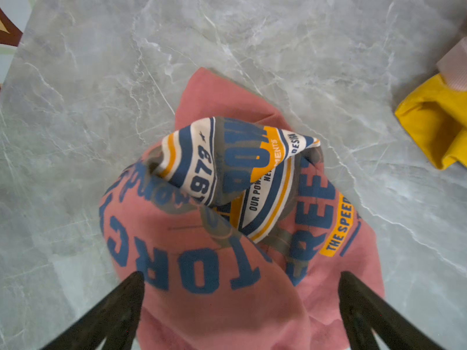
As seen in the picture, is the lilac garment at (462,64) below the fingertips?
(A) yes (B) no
B
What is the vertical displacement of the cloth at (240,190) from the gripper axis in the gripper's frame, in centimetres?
up 2.0 centimeters
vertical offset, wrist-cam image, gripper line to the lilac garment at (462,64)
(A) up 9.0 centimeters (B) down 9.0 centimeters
A
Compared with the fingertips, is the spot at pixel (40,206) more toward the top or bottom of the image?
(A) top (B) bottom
A
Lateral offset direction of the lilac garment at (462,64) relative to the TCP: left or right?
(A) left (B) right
B
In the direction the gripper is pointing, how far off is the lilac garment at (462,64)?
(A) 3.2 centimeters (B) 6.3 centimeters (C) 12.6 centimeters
C
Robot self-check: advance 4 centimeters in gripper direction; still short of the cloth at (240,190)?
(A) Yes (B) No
A
